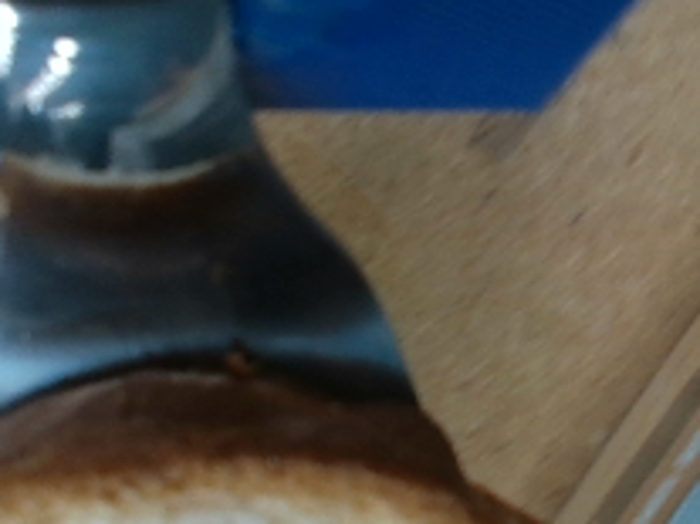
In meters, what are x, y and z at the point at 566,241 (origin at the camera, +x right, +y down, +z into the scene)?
(0.056, -0.005, 0.267)

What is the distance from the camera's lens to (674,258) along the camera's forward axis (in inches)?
10.75

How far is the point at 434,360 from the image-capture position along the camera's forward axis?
0.880ft

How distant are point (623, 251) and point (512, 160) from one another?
0.130ft

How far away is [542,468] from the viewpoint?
28.0 cm

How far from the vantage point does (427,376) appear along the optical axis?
26.9 cm

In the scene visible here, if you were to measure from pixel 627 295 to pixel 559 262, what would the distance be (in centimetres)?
2.2

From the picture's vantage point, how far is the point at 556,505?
0.931 ft

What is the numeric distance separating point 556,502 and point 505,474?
0.02 meters

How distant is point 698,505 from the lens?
0.703 ft

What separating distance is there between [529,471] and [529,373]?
1.12 inches

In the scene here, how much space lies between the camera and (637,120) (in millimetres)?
263

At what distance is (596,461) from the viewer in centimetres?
28.1

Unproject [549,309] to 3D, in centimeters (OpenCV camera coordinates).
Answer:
(5.2, 1.2, 27.0)

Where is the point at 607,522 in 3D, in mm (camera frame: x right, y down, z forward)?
(66, 67, 263)

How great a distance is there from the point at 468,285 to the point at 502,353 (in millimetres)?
21

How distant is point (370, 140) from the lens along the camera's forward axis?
0.25 m
